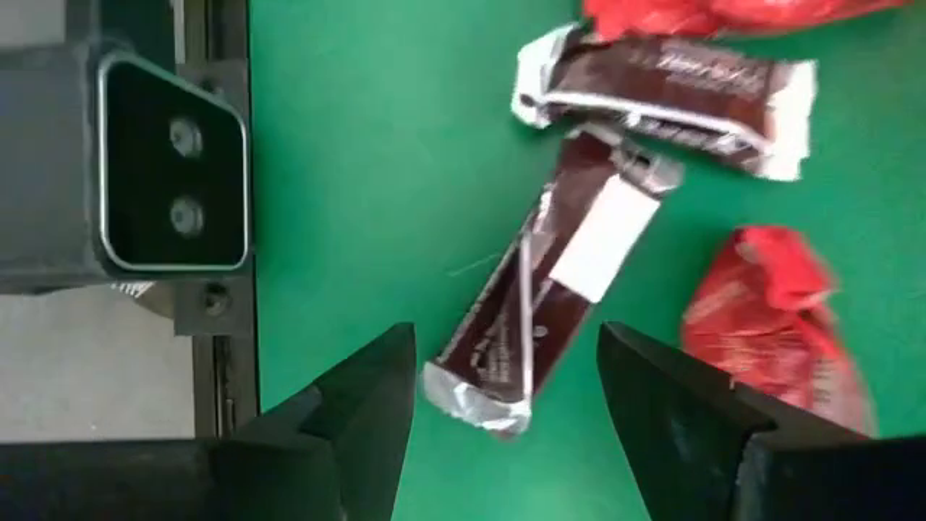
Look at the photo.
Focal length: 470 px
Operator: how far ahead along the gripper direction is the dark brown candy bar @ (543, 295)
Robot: 1.4 centimeters
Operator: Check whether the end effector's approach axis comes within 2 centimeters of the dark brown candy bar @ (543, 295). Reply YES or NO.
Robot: YES
